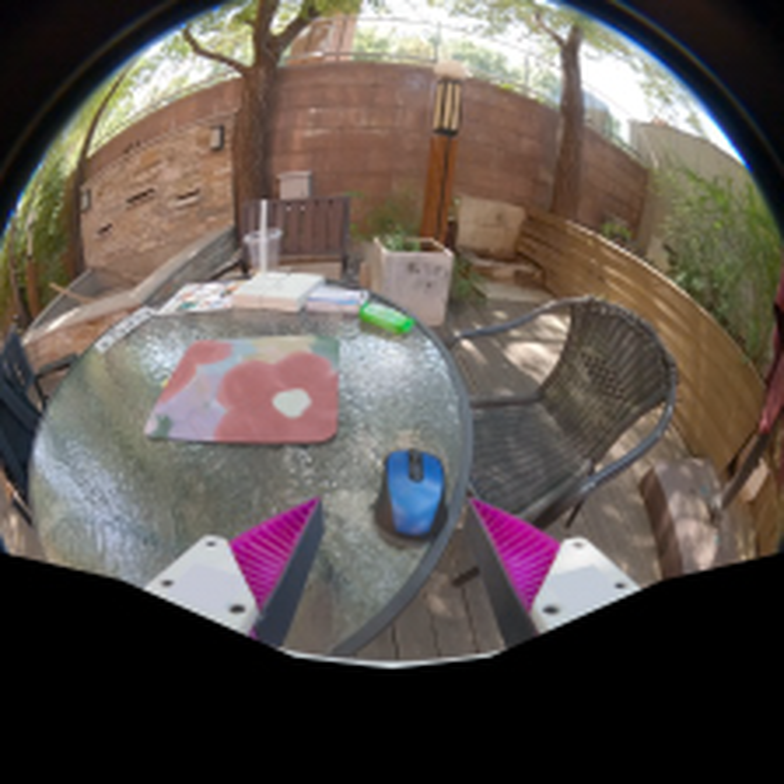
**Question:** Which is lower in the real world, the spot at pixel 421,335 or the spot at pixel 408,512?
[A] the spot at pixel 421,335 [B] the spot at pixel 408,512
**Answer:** [A]

